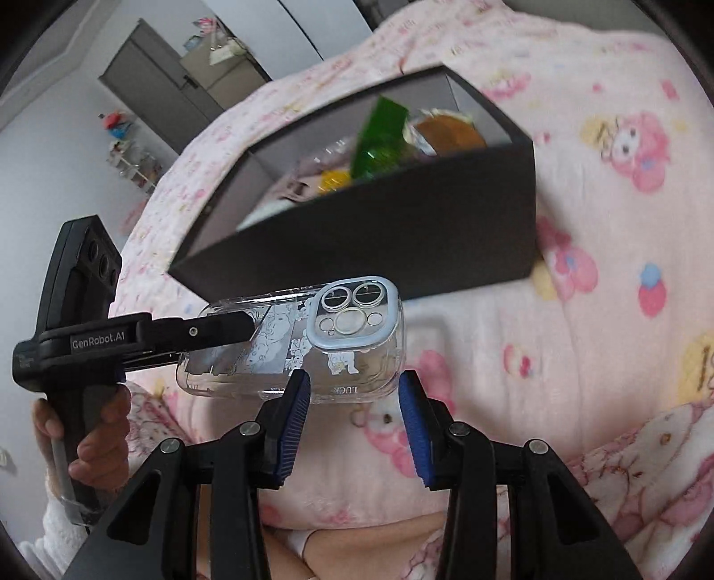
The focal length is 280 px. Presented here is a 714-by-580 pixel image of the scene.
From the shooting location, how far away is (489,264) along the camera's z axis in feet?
0.532

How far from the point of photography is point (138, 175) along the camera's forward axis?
1.751 meters

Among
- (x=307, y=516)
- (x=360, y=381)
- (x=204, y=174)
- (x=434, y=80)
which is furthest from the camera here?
(x=204, y=174)

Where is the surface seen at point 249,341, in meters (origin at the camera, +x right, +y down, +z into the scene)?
(-0.064, 0.022, 0.159)

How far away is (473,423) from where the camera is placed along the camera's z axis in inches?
5.75

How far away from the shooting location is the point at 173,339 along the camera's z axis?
122mm

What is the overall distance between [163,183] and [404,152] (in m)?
1.366

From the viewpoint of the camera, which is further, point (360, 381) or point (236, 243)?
point (236, 243)

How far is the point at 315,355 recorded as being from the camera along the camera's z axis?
0.141 m

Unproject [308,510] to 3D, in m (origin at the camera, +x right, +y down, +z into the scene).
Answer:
(-0.034, 0.154, 0.161)

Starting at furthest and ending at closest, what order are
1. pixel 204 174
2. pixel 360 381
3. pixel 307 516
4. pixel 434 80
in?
pixel 204 174 → pixel 434 80 → pixel 307 516 → pixel 360 381

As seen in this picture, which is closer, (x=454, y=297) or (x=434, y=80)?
(x=454, y=297)

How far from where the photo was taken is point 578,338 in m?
0.128

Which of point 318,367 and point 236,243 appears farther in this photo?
point 236,243

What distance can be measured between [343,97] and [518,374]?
0.340 m

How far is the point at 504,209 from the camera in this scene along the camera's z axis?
0.126 m

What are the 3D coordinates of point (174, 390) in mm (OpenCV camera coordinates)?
(-225, 107, 280)

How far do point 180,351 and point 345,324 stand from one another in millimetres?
94

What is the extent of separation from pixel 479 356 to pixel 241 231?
6.84 inches

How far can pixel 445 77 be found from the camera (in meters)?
0.224

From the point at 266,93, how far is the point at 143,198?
197.2cm

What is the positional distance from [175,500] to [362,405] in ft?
0.471

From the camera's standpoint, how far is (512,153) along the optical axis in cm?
9.8
